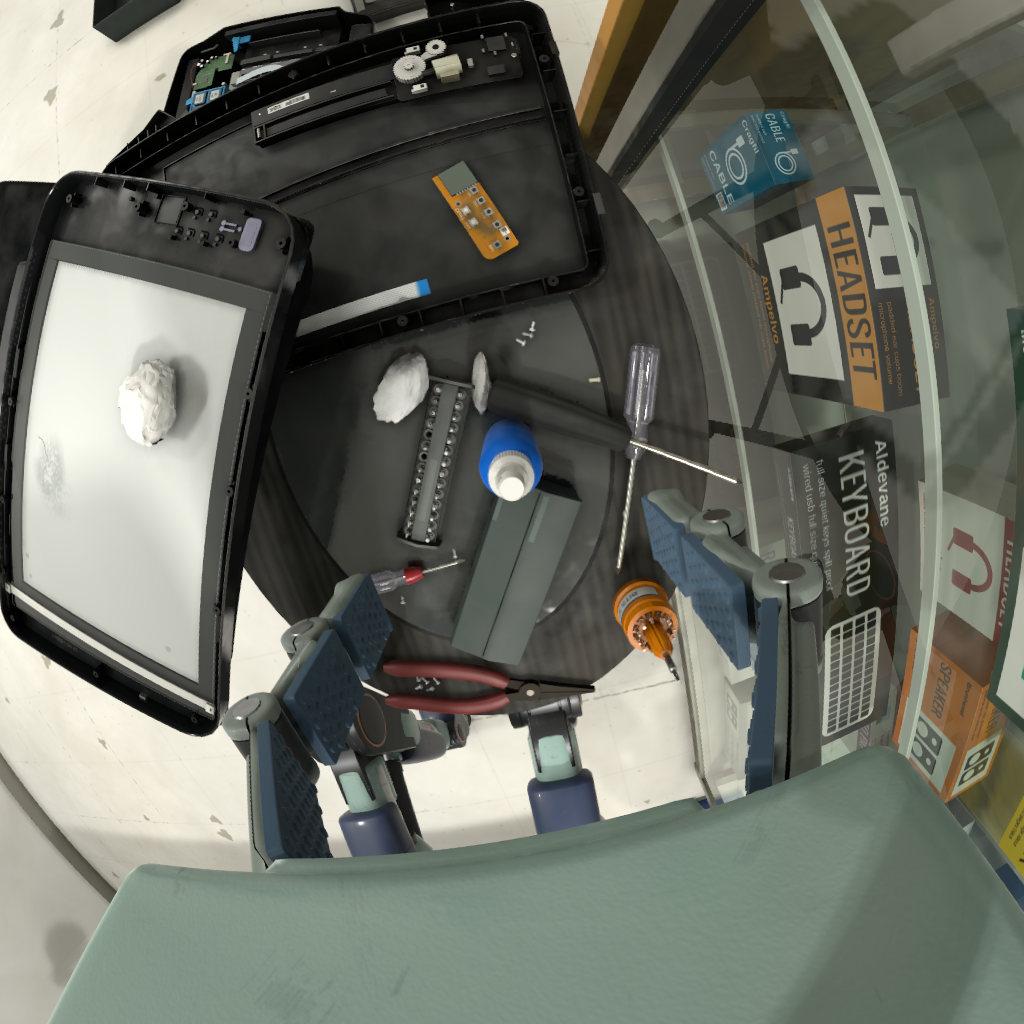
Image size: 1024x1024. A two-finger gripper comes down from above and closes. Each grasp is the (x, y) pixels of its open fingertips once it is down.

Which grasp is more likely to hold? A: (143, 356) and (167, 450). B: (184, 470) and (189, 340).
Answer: A

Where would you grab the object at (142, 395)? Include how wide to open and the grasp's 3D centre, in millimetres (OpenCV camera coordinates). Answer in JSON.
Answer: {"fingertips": [[120, 381], [198, 425]], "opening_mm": 76, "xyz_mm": [-236, -73, 287]}

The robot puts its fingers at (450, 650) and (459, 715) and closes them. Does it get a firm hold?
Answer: Yes

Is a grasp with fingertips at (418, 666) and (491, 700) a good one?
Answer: No

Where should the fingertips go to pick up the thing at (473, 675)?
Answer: [[474, 716], [486, 655]]

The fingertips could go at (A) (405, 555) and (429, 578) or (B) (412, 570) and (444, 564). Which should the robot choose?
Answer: A

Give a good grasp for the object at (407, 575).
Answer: [[420, 554], [425, 587]]

